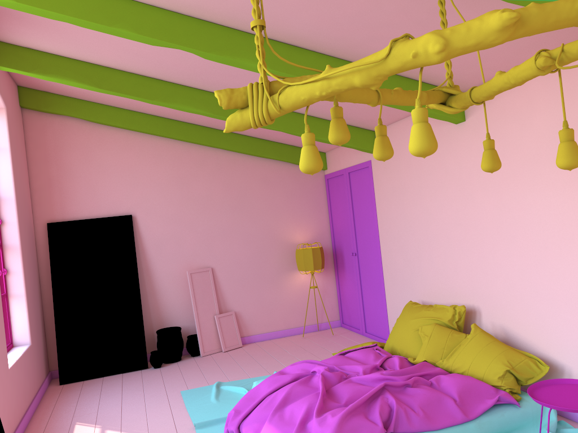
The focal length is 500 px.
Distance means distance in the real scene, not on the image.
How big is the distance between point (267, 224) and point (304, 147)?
6.03 m

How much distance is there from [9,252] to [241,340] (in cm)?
355

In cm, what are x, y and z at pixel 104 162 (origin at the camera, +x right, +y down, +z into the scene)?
(-272, -89, 737)

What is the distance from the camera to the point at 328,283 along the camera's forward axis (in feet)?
27.6

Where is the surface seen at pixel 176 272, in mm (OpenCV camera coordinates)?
(-1709, 769, 7636)

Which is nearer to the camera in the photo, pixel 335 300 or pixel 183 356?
pixel 183 356

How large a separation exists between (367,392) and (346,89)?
295cm

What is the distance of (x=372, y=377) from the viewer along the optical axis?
170 inches

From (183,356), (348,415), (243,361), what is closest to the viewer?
(348,415)

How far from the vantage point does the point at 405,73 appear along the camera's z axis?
4662 millimetres

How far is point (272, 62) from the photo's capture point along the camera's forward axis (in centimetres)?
433

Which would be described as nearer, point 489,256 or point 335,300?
point 489,256

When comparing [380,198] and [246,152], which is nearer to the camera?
[380,198]

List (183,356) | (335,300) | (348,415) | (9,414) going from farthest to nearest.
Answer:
1. (335,300)
2. (183,356)
3. (9,414)
4. (348,415)

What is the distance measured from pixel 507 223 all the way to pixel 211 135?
4.71 metres

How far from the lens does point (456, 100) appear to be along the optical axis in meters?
2.76

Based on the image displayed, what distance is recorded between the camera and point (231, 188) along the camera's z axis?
26.1 ft

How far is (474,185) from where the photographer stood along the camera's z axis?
491 centimetres

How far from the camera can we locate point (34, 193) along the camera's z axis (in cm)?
706

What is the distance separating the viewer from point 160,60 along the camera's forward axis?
521 cm

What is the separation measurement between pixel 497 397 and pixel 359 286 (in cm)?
370

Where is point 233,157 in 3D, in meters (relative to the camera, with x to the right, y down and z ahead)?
(-0.89, -1.04, 7.97)

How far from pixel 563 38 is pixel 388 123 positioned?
2.70m
